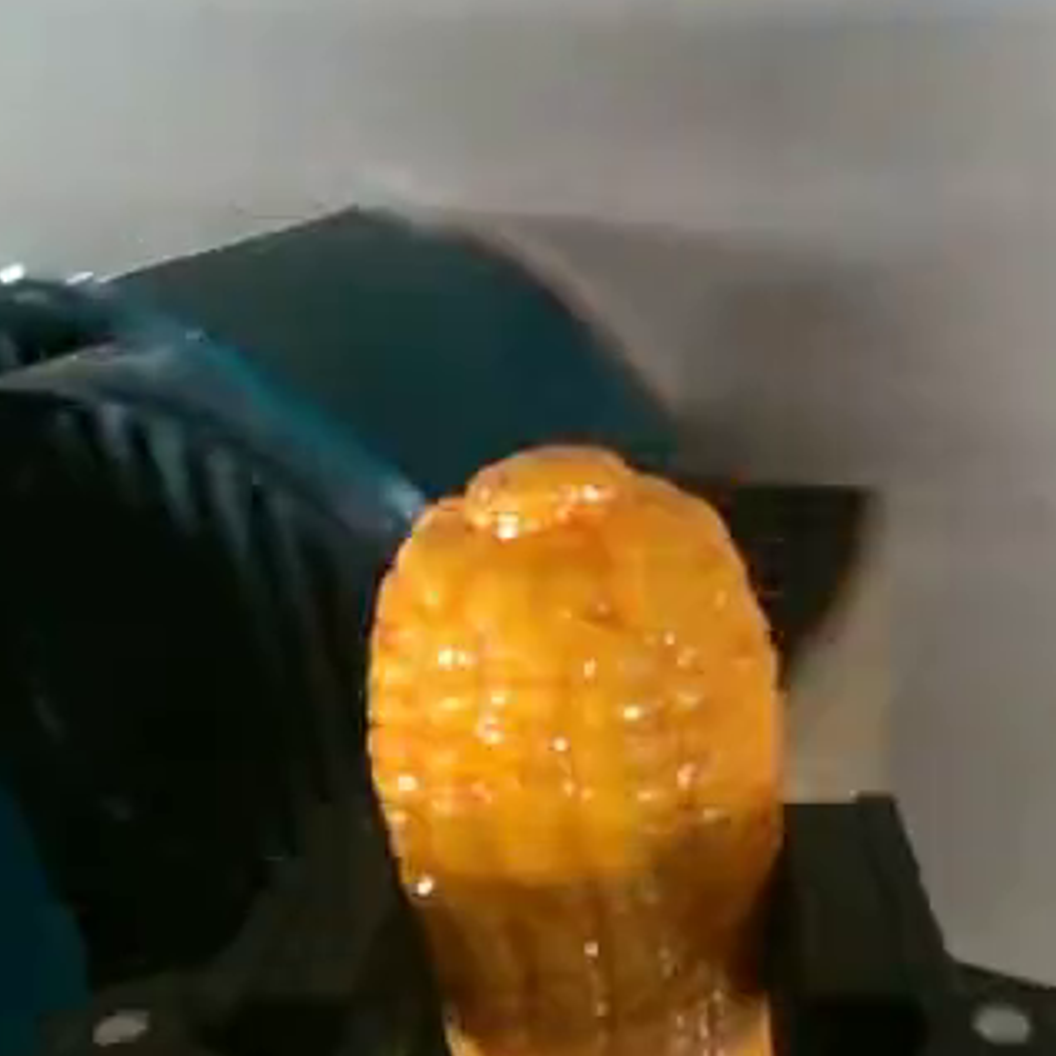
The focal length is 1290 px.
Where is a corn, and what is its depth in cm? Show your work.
Pixel: (569, 672)
Edges: (395, 853), (780, 832)
Span in pixels = sqrt((780 - 395)**2 + (853 - 832)**2) = 386 px
Physical span ~ 3.7 cm
Distance = focal length * physical span / span in pixels = 1290 * 3.7 / 386 = 12.4 cm
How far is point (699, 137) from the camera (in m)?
0.307
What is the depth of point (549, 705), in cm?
11.2
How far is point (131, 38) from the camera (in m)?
0.336
